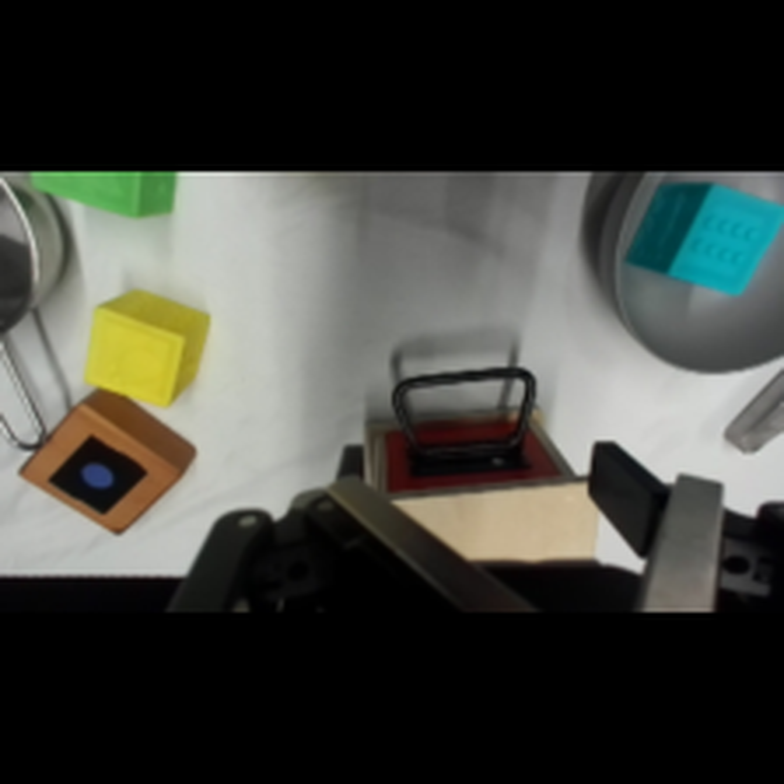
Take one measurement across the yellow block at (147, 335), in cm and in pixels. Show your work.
Actual size: about 7.0 cm
Endpoints: (129, 392), (160, 299)
Apparent size = sqrt((160 - 129)^2 + (392 - 299)^2) = 98 px
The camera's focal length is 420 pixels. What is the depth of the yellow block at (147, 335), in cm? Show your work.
Distance from the camera = focal length * actual size / apparent size = 420 * 7.0 / 98 = 30.0 cm
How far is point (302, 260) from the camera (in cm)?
31.3
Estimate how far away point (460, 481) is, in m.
0.30
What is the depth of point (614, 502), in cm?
13.2
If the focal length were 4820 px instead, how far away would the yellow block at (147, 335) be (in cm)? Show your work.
Distance from the camera = focal length * actual size / apparent size = 4820 * 7.0 / 98 = 344.3 cm
